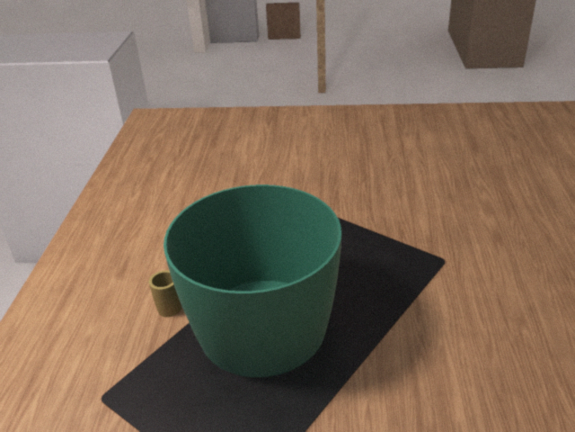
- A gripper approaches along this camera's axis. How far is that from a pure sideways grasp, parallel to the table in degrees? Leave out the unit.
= 36
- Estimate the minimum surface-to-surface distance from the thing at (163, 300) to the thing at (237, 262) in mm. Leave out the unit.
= 24
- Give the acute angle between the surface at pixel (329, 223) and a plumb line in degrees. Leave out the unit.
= 3
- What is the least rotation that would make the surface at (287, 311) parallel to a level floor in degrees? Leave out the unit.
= 85
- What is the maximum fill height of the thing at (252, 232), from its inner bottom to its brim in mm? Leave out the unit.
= 146
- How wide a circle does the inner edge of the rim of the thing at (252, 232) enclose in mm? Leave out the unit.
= 197
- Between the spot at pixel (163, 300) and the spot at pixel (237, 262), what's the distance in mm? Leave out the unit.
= 112
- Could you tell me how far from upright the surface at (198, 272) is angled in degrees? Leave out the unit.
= 9
